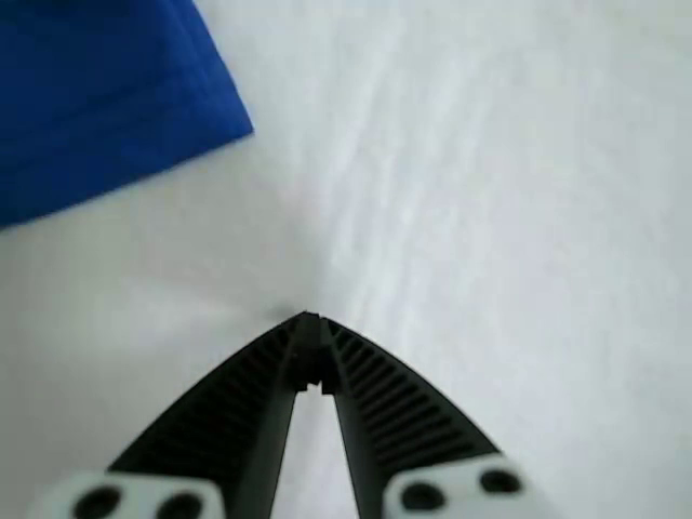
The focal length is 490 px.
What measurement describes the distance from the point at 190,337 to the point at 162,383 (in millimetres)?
16

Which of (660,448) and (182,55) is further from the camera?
(660,448)

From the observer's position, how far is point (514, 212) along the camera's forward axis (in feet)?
0.399

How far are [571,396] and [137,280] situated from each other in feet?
0.396

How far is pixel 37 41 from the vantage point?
0.109 m

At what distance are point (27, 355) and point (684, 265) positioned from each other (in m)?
0.176

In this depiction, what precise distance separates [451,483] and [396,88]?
8.5 centimetres

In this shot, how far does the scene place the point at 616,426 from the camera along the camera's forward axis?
0.447 feet

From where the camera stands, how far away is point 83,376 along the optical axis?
0.137 metres

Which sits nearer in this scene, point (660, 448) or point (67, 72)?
point (67, 72)

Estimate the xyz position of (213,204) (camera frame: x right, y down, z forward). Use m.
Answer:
(-0.033, -0.014, 0.123)

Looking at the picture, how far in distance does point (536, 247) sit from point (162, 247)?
0.314ft

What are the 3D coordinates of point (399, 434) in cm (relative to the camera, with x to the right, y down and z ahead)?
(0.9, 3.1, 8.6)

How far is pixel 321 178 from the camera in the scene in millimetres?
121

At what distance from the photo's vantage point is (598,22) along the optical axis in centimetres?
11.0

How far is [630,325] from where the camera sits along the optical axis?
12.8 cm

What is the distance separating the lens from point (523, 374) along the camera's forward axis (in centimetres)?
13.3

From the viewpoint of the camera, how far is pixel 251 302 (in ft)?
0.425

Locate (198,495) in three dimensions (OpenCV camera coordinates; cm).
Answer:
(-2.1, 3.4, 7.1)

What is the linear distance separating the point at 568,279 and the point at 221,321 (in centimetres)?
9.1

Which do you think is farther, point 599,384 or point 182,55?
point 599,384
